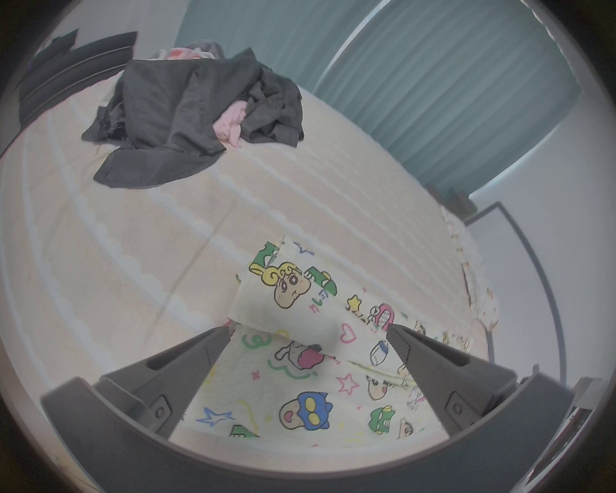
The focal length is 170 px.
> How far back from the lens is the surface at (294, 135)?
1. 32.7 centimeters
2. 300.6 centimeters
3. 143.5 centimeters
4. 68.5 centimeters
1
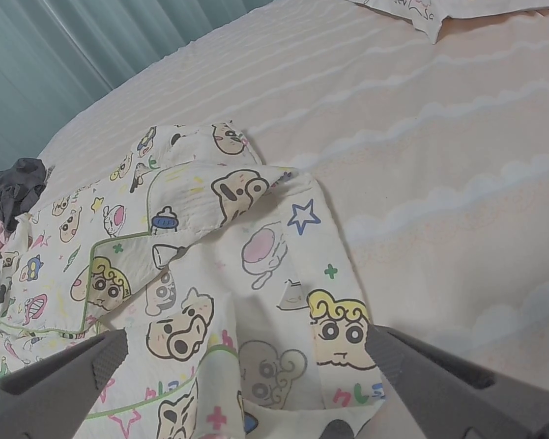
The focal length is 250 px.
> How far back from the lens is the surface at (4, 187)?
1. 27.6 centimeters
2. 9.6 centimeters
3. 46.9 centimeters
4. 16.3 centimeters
3
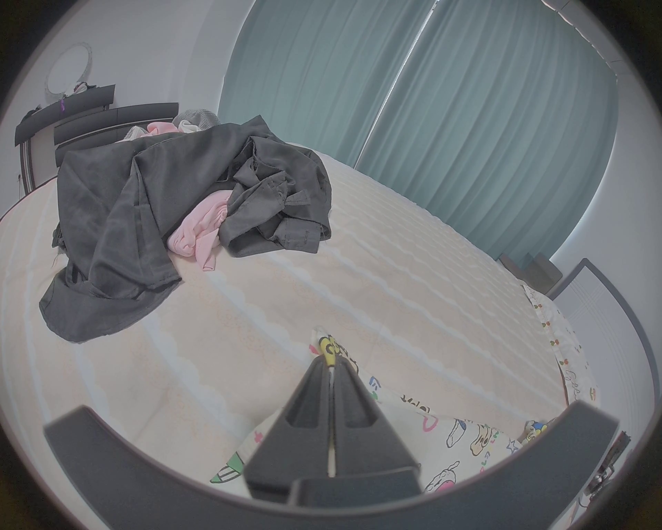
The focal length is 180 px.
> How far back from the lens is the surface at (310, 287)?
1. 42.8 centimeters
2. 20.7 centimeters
2
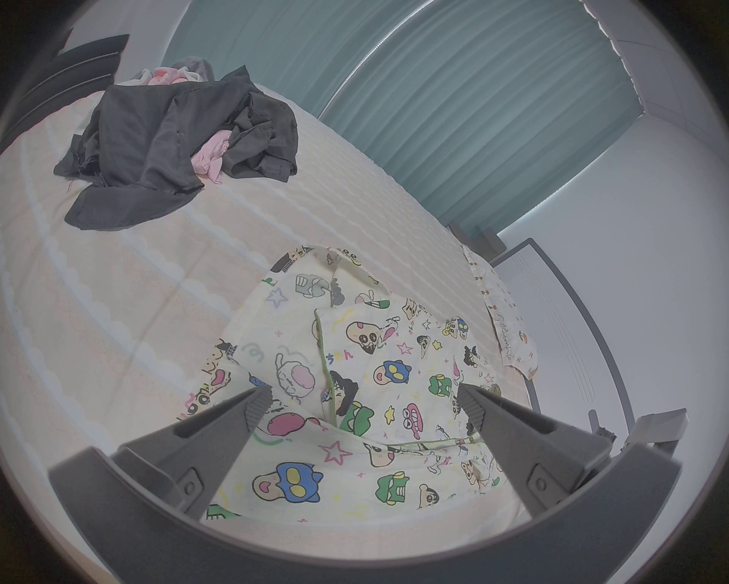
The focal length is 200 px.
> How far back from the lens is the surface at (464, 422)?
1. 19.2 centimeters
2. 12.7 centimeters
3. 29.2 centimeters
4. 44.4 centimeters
3
